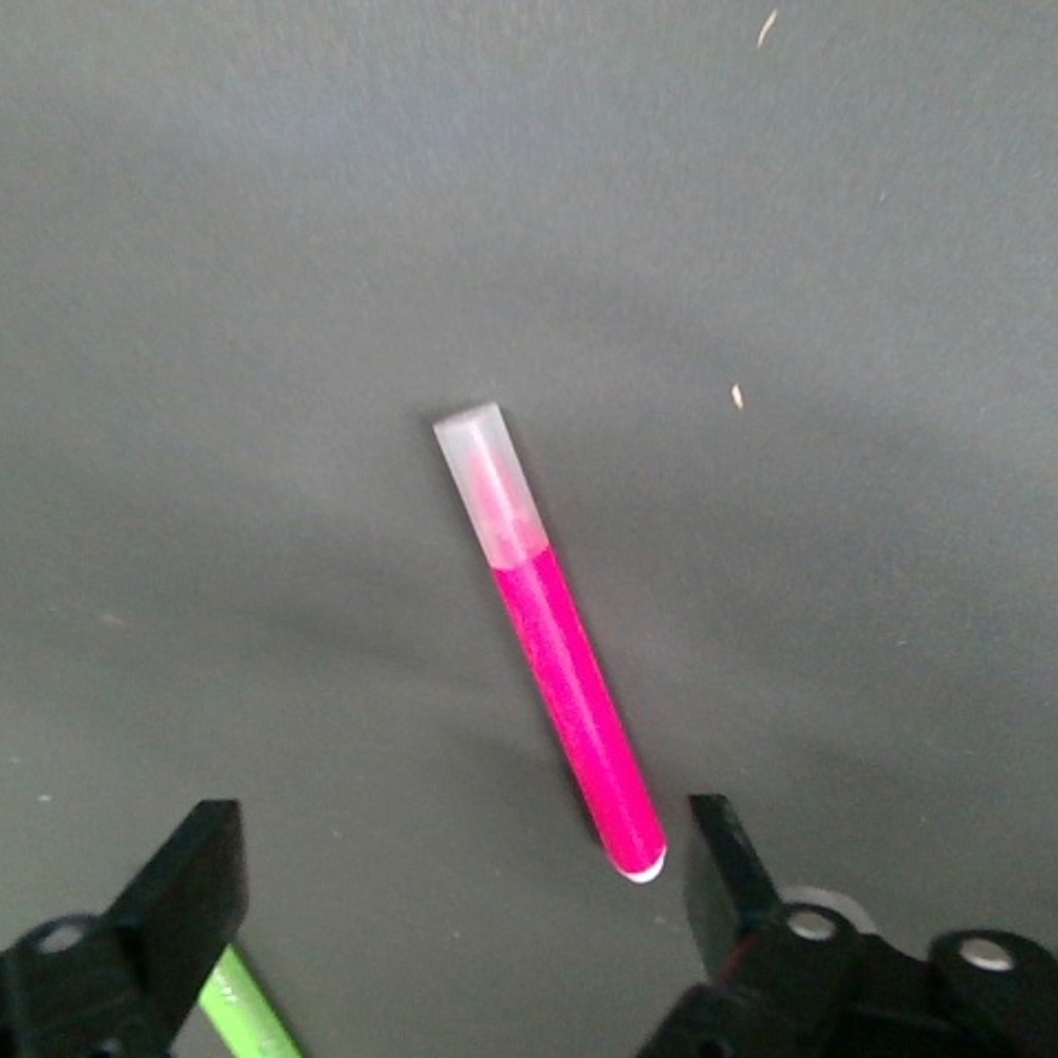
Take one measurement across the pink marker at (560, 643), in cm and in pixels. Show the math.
Physical size: about 1.5 cm
Opposite edges: (527, 657), (585, 634)
Size in pixels = sqrt((585 - 527)^2 + (657 - 634)^2) = 62 px
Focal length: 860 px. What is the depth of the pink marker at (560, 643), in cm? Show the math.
Distance from the camera = focal length * physical size / size in pixels = 860 * 1.5 / 62 = 20.8 cm
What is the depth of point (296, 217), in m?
0.186
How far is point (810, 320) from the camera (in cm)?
18.4
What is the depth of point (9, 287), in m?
0.198
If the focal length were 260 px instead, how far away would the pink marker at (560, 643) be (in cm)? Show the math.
Distance from the camera = focal length * physical size / size in pixels = 260 * 1.5 / 62 = 6.3 cm
